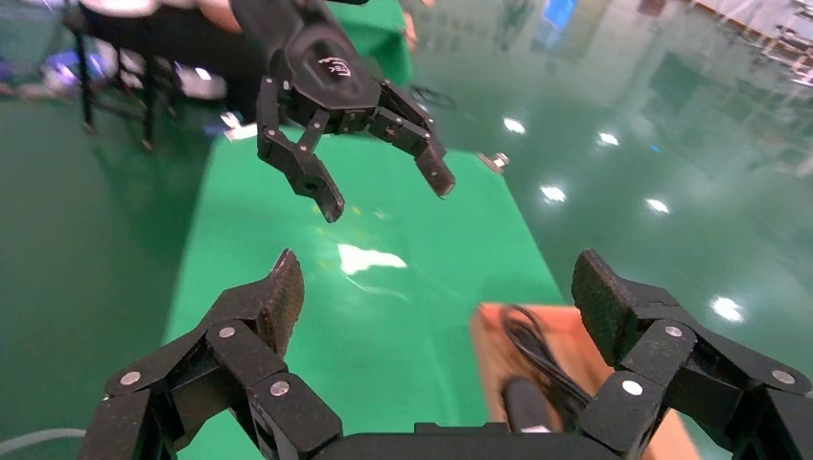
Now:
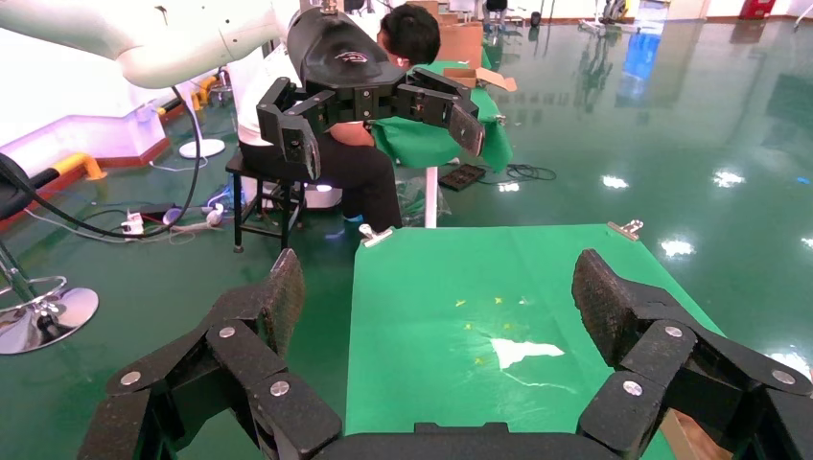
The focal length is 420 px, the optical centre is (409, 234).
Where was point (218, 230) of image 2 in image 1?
[62, 100]
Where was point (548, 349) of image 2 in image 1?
[393, 260]
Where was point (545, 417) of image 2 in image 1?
[375, 320]
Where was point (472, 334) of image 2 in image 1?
[320, 238]
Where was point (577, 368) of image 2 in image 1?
[415, 279]
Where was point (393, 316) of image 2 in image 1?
[244, 213]
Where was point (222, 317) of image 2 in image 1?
on the gripper
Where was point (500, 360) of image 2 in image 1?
[343, 264]
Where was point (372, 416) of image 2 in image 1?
[200, 307]
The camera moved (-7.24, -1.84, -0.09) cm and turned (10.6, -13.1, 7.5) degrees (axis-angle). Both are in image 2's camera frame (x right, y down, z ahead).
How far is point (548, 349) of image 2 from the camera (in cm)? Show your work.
Match in image 1: (393, 260)
Lens distortion: small
With the camera's turn undone = (393, 260) rotated by (-10.6, 13.1, -7.5) degrees = (500, 337)
Disparity in x = 500 − 548 = -48 px
Pixels from centre = 500 − 409 = 91 px
Depth = (focal length × move right − pixels from centre × move ahead) ÷ disparity = (420 × (-7.24) − 91 × (-0.09)) ÷ (-48) = (-3040.8 − (-8.19)) ÷ (-48) = -3032.61 ÷ (-48) = 63.2 cm
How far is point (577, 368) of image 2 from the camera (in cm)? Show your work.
Match in image 1: (415, 279)
Lens distortion: small
With the camera's turn undone = (415, 279) rotated by (-10.6, 13.1, -7.5) degrees = (527, 355)
Disparity in x = 527 − 577 = -50 px
Pixels from centre = 527 − 409 = 118 px
Depth = (focal length × move right − pixels from centre × move ahead) ÷ disparity = (420 × (-7.24) − 118 × (-0.09)) ÷ (-50) = (-3040.8 − (-10.62)) ÷ (-50) = -3030.18 ÷ (-50) = 60.6 cm
